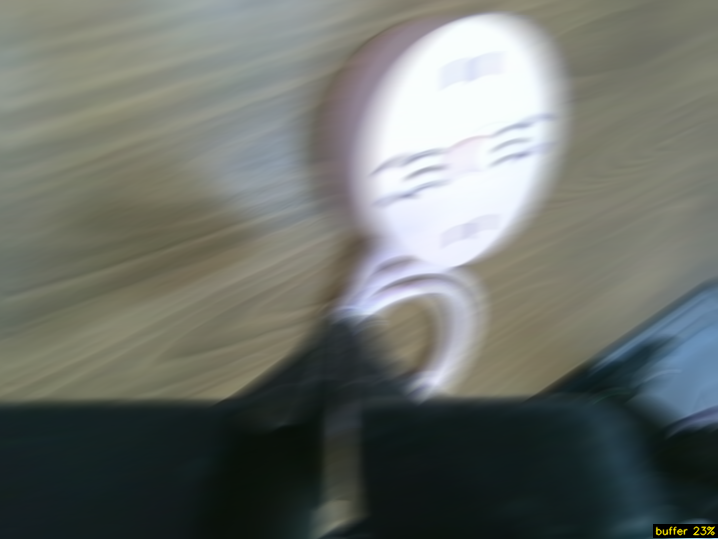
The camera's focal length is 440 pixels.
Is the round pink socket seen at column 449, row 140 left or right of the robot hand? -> Right.
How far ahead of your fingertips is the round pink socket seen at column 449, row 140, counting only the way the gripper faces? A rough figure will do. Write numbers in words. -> Six centimetres.
